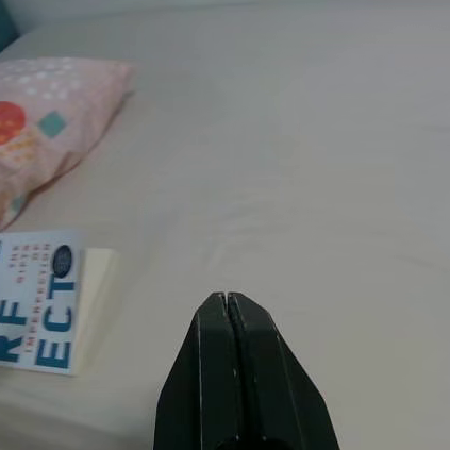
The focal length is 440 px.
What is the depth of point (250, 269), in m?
0.426
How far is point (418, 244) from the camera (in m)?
0.403
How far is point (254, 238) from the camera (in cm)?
45.2
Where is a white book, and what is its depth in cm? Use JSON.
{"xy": [21, 302], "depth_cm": 45.3}
